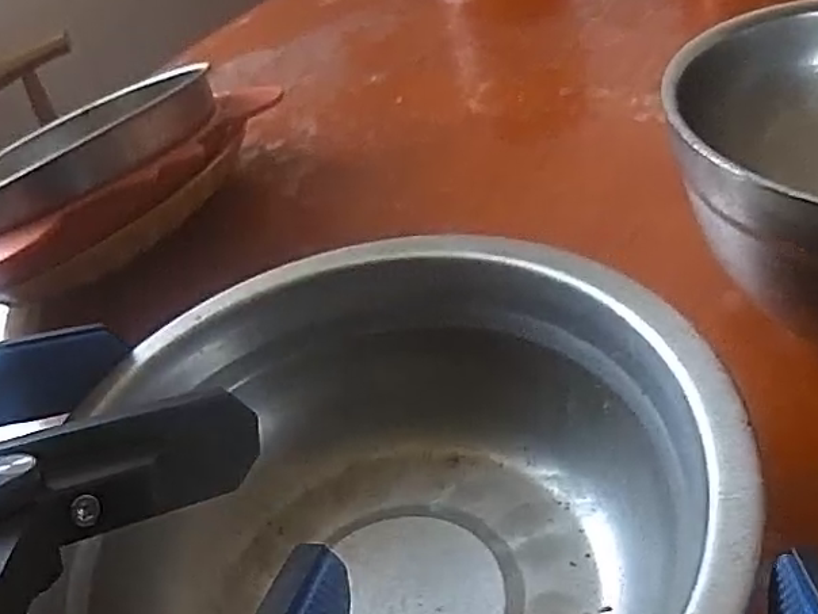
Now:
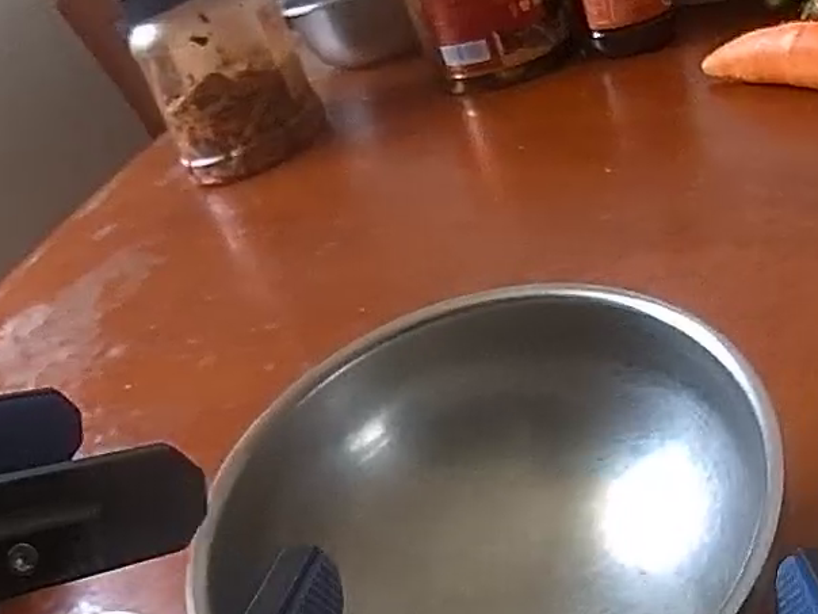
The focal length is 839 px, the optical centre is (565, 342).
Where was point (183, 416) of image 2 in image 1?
[471, 123]
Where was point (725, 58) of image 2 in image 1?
out of view
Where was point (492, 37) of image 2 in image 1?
out of view
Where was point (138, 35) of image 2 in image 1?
out of view
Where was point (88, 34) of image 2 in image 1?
out of view
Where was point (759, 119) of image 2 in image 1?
out of view
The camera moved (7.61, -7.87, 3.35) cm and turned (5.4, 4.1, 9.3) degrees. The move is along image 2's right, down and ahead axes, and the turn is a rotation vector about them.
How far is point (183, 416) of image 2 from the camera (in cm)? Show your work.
In image 1: (471, 123)
Lens distortion: too large to triangulate
Estimated depth ≈ 30.5 cm
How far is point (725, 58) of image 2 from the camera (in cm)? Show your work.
In image 1: out of view, so can't triangulate
Estimated depth ≈ 40.0 cm
